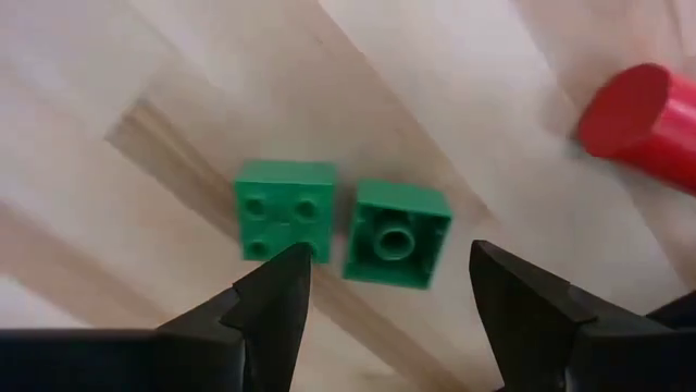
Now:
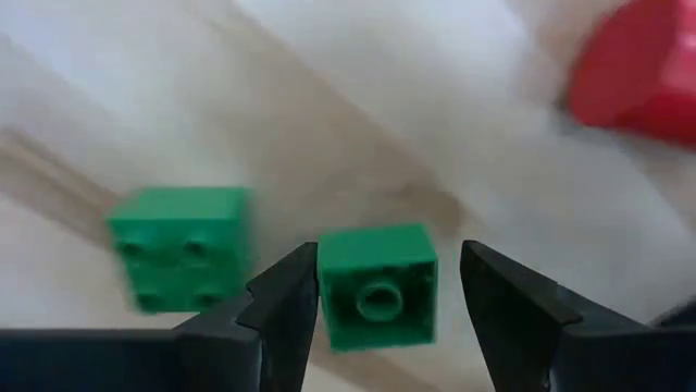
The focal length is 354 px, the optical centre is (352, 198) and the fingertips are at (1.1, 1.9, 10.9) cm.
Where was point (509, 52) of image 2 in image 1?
[536, 88]
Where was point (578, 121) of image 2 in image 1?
[585, 151]
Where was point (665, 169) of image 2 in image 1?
[650, 201]
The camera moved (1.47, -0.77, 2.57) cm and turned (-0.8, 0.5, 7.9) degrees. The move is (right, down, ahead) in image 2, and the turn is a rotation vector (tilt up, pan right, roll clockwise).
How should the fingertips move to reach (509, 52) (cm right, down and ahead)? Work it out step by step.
Match in image 1: (536, 88)
Lens distortion: small, but the point shifts too little to triangulate reliably
Estimated depth ~ 9.0 cm
Right of the camera = (x - centre x) * depth / focal length = (509 - 352) * 9.0 / 354 = 4.0 cm
Down from the camera = (y - centre y) * depth / focal length = (52 - 198) * 9.0 / 354 = -3.7 cm
From the fingertips = (right, down, depth) - fingertips = (4.0, -3.7, 9.0) - (1.1, 1.9, 10.9) = (2.9, -5.6, -1.9) cm
Between the fingers? no
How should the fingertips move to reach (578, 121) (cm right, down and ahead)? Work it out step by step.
Match in image 1: (585, 151)
Lens distortion: small
Without the rotation = (585, 151) rotated by (0.8, -0.5, -7.9) degrees = (572, 115)
Disparity in x = 572 - 578 = -6 px, too small to triangulate
Estimated depth ~ 9.8 cm
Right of the camera = (x - centre x) * depth / focal length = (578 - 352) * 9.8 / 354 = 6.3 cm
Down from the camera = (y - centre y) * depth / focal length = (121 - 198) * 9.8 / 354 = -2.1 cm
From the fingertips = (right, down, depth) - fingertips = (6.3, -2.1, 9.8) - (1.1, 1.9, 10.9) = (5.2, -4.0, -1.1) cm
Between the fingers? no
